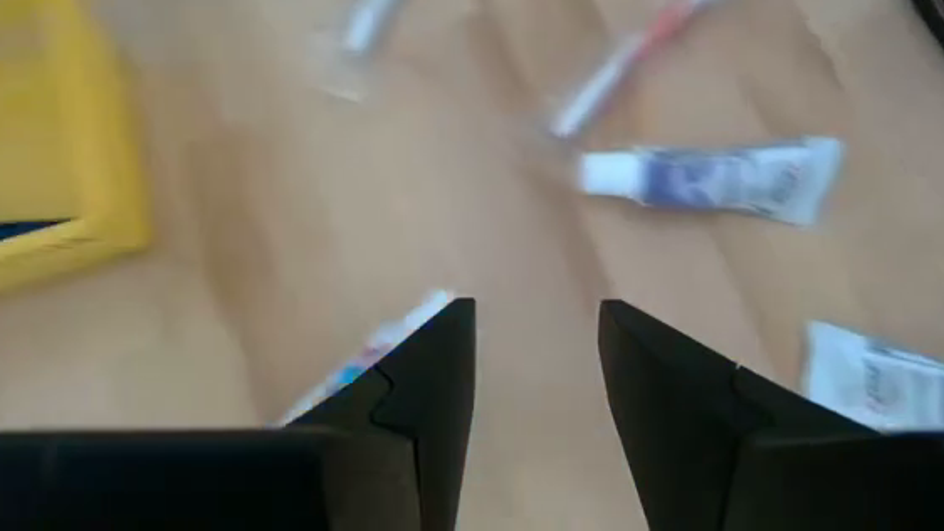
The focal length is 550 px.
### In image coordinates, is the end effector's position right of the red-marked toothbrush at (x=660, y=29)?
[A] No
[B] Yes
[A] No

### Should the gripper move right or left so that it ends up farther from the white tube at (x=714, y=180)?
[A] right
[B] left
[B] left

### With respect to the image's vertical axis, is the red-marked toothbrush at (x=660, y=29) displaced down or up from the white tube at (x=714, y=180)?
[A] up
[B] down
[A] up

